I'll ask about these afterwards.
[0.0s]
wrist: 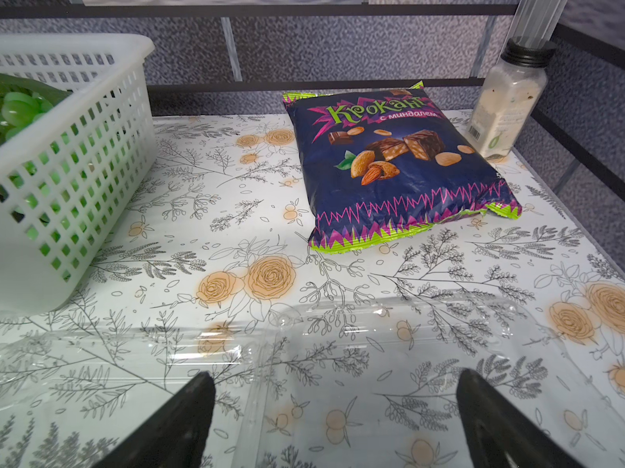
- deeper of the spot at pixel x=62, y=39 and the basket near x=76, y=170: the spot at pixel x=62, y=39
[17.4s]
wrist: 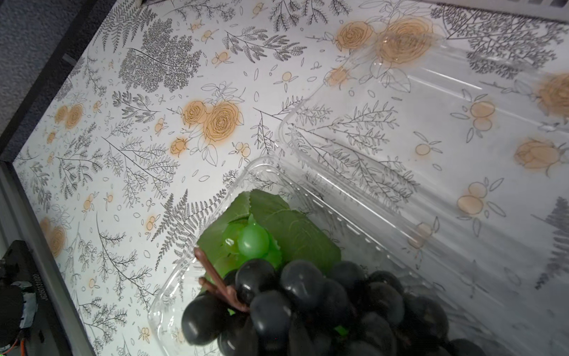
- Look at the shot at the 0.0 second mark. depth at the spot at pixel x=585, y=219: 10.7 inches
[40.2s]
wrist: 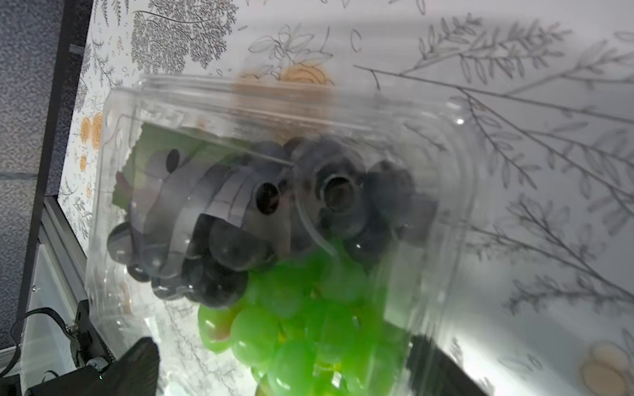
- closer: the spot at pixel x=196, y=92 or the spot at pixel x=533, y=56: the spot at pixel x=533, y=56
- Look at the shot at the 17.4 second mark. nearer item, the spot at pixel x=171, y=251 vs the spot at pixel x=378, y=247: the spot at pixel x=378, y=247
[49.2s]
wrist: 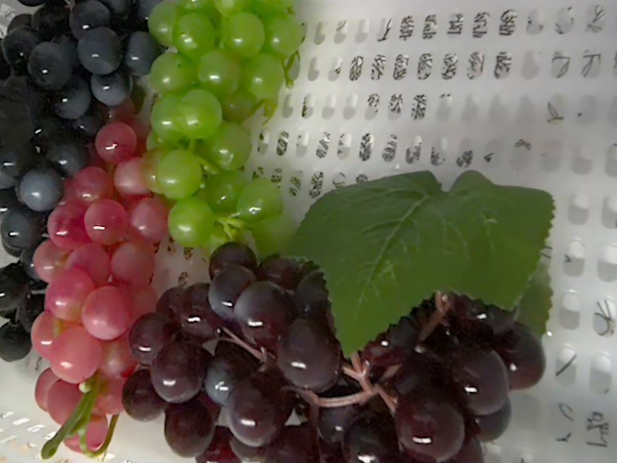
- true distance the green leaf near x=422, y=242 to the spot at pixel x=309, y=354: 1.7 inches
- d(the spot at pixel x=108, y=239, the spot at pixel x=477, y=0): 6.7 inches
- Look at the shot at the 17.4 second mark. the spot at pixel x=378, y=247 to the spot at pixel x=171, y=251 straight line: 7.2 inches
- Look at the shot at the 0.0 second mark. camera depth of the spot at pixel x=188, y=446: 3.3 inches
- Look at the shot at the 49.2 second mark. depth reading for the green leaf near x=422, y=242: 6.9 inches
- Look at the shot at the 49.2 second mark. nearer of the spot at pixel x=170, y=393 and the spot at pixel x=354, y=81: the spot at pixel x=170, y=393
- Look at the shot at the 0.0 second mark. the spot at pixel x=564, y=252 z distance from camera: 8.0 inches
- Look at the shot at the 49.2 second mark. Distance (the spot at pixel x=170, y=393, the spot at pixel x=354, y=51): 5.8 inches
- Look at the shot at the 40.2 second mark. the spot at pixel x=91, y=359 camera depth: 11.6 inches
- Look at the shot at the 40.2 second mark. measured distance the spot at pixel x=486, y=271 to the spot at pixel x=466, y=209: 0.9 inches
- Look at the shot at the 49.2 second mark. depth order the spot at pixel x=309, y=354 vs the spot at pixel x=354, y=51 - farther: the spot at pixel x=354, y=51
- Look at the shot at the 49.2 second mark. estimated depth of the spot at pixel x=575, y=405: 8.3 inches
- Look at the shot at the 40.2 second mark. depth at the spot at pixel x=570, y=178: 4.4 inches
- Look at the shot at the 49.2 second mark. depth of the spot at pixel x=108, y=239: 9.8 inches
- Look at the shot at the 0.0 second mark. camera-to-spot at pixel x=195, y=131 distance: 14.1 inches
